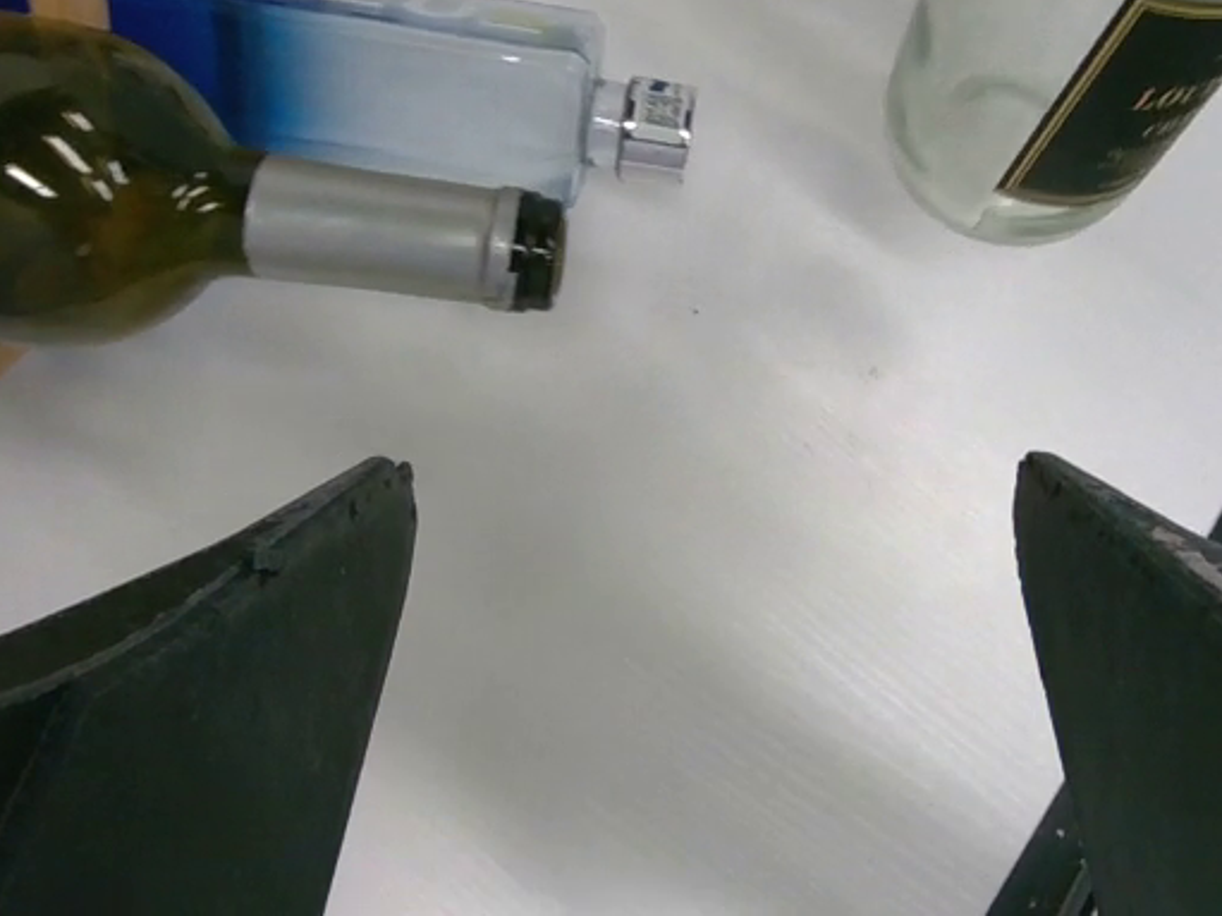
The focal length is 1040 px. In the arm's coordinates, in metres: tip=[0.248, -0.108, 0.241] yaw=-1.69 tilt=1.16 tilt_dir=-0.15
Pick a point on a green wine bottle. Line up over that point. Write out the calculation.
Green wine bottle: pixel (39, 185)
Where the gripper would land: (665, 572)
Gap right in the image ≈ -0.135 m
Gap up in the image ≈ 0.067 m
Image right, in the arm's axes = (cos(yaw), sin(yaw)) = (cos(-1.69), sin(-1.69)) = (-0.119, -0.993)
Image up, in the arm's axes = (-sin(yaw), cos(yaw)) = (0.993, -0.119)
Move = gap right × image right + gap up × image up = -0.135 × (-0.119, -0.993) + 0.067 × (0.993, -0.119) = (0.083, 0.126) m
Goal = tip + move = (0.248, -0.108) + (0.083, 0.126) = (0.331, 0.018) m
Distance to move = √(0.083² + 0.126²) = 0.151 m
Lined up already (within 0.02 m)? 0.151 ≥ 0.02, so no
